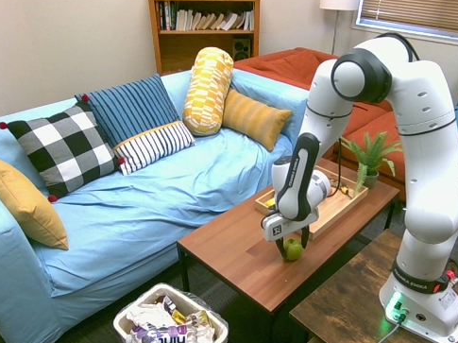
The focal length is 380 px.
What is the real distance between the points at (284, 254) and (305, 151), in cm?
43.7
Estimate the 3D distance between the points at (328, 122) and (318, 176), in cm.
20.1
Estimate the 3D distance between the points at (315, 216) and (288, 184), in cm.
28.4
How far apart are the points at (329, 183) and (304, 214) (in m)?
0.136
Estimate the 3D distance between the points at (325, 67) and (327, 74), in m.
0.018
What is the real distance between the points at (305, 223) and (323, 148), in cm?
36.5
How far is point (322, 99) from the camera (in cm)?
87.0
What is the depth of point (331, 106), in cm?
86.7
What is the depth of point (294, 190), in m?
0.977
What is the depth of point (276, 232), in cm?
117.2
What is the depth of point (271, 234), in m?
1.166
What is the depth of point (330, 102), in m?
0.863
